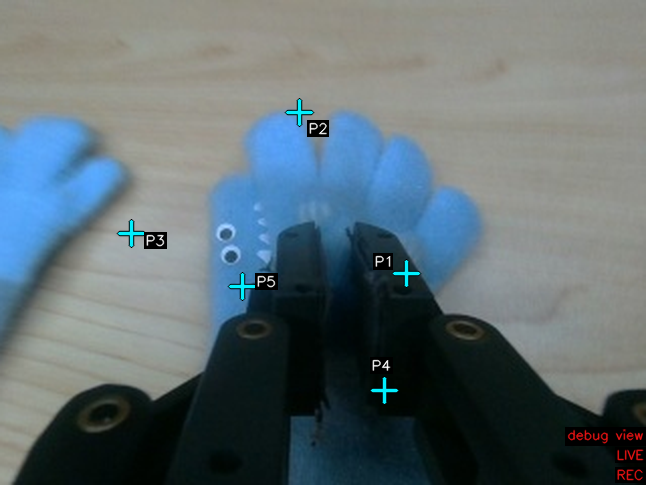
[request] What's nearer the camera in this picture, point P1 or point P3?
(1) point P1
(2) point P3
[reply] 1
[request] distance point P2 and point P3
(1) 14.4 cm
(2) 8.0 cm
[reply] 2
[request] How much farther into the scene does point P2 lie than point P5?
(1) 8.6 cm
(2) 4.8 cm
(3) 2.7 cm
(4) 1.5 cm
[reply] 2
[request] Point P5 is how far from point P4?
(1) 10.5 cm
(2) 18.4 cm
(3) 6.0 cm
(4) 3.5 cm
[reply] 3
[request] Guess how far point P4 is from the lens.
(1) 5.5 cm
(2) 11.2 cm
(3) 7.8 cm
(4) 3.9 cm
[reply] 3
